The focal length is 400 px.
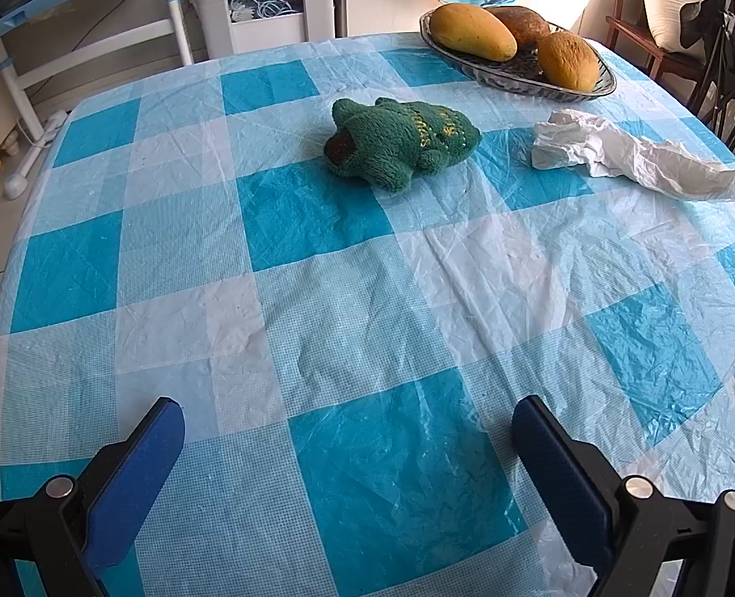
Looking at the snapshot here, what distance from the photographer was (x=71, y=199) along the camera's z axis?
16.1 centimetres

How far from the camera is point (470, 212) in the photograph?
16.2 cm

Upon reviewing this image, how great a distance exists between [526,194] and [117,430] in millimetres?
188

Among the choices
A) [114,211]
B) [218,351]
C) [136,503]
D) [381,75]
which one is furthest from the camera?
[381,75]

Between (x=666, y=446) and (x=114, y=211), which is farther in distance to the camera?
(x=114, y=211)

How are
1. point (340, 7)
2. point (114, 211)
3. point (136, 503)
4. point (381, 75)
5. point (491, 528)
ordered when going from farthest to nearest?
point (340, 7), point (381, 75), point (114, 211), point (491, 528), point (136, 503)

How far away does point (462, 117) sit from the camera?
0.546ft

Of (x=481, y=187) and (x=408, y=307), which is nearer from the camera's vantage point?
(x=408, y=307)

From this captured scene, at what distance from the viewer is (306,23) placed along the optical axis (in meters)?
0.897

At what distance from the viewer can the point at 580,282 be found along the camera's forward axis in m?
0.144

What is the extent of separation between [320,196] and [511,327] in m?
0.091

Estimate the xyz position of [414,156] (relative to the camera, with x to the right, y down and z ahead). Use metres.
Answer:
(0.019, -0.056, 0.152)

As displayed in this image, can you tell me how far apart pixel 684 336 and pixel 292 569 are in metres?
0.168

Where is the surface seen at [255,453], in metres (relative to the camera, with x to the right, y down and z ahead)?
(-0.032, 0.044, 0.107)

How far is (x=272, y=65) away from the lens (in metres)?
0.233

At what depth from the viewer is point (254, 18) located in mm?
859

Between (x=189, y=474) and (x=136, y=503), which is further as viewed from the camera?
(x=189, y=474)

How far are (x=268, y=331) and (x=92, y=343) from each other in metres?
0.068

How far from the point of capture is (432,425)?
0.113 m

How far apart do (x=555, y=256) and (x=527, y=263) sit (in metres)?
0.015

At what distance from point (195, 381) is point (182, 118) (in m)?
0.161

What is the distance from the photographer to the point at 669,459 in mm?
103

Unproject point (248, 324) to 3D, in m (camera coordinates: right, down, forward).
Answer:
(-0.039, 0.009, 0.130)
